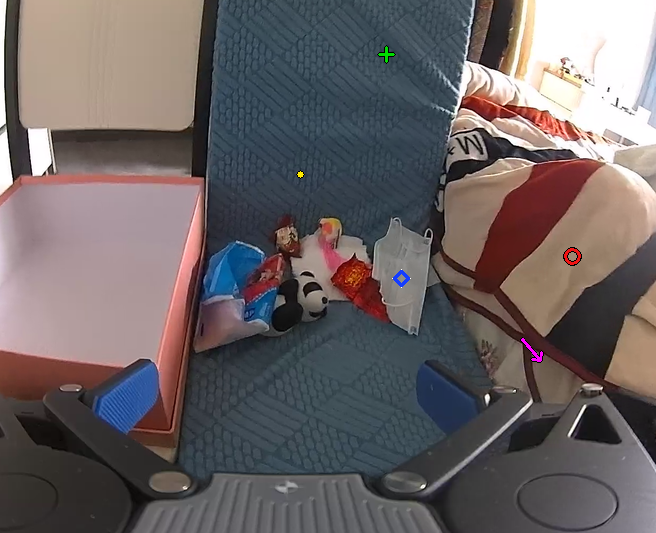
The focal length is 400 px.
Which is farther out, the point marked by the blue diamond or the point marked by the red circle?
The point marked by the blue diamond
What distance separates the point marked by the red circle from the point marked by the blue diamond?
0.253 metres
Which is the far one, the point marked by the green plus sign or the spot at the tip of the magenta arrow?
The point marked by the green plus sign
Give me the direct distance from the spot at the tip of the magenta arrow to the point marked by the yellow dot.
0.399 metres
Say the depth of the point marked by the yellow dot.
0.565 metres
